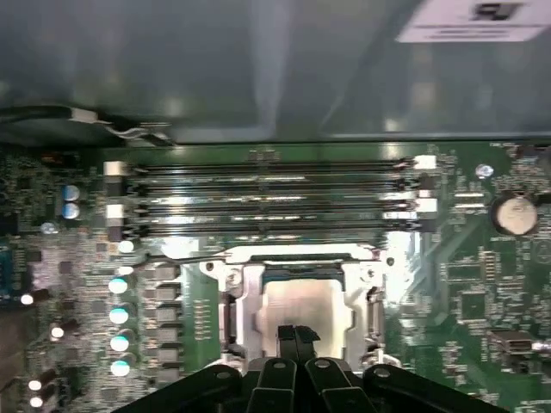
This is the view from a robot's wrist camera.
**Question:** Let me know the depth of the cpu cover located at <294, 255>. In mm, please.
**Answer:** 176 millimetres

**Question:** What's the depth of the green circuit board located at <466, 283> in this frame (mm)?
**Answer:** 181 millimetres

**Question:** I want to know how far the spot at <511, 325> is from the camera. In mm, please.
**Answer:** 182 millimetres

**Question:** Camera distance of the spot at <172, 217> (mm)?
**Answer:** 175 millimetres

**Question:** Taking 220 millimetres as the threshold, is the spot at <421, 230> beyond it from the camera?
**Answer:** Nope

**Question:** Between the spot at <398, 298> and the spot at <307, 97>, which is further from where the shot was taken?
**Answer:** The spot at <398, 298>

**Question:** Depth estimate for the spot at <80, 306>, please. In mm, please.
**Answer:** 175 millimetres

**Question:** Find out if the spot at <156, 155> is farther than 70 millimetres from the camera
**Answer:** Yep

